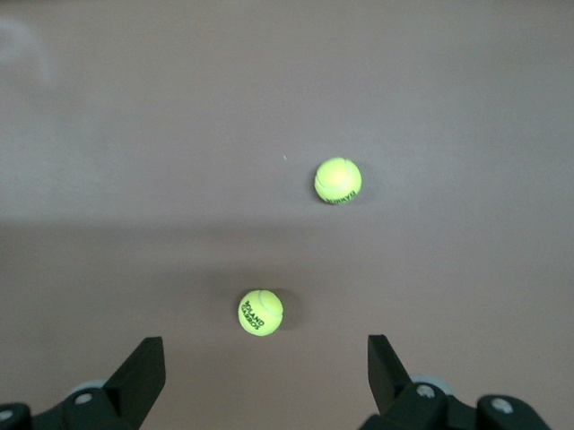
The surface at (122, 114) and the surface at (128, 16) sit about 0.154 m from each other.
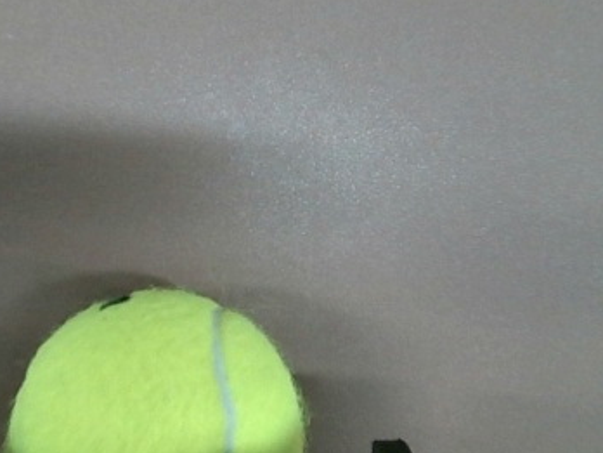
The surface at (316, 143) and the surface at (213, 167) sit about 0.029 m from each other.
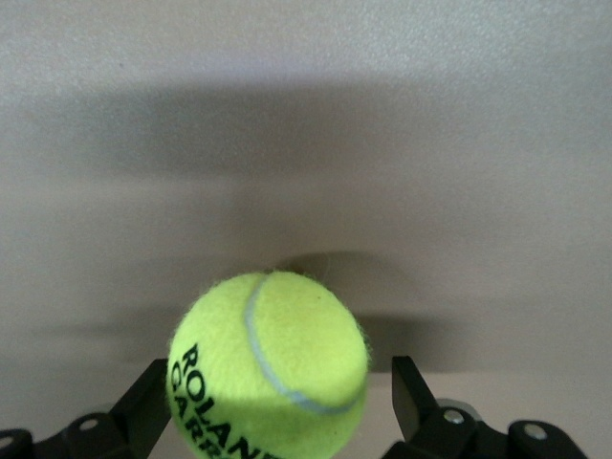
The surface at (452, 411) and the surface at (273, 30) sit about 0.126 m from each other.
